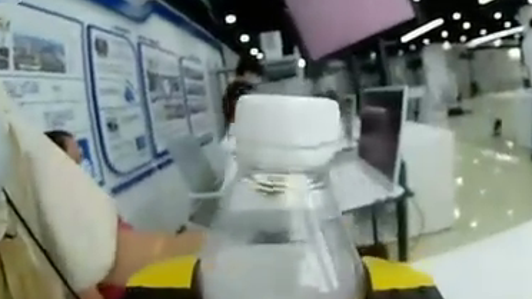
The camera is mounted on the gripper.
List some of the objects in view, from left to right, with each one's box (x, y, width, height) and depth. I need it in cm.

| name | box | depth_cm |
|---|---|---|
| white desk | [223, 122, 233, 121] | 187.5 |
| computer monitor | [358, 87, 50, 98] | 75.1 |

